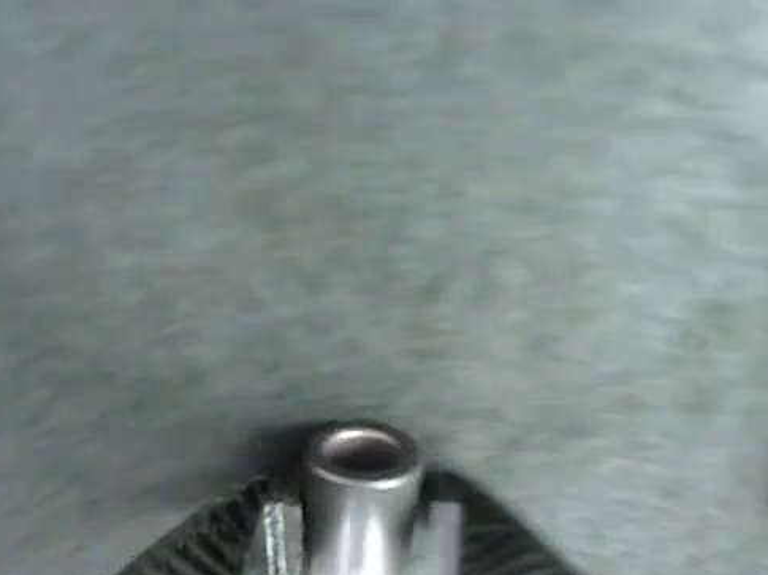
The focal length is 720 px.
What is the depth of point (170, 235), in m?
0.114
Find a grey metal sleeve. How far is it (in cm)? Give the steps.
Pixel: (357, 539)
Edge pixels: (305, 536), (409, 542)
Apparent span = sqrt((409 - 305)^2 + (542 - 536)^2) = 104 px
Actual span: about 1.8 cm
Depth = focal length * actual span / apparent span = 720 * 1.8 / 104 = 12.5 cm
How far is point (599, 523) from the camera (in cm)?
14.1
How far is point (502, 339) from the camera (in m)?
0.123
